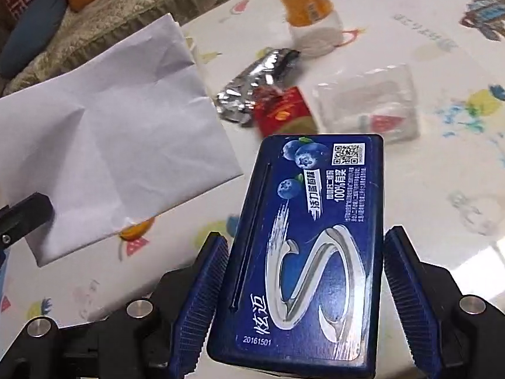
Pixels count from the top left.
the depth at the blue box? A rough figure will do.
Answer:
Roughly 105 mm
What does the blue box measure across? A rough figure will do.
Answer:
Roughly 46 mm
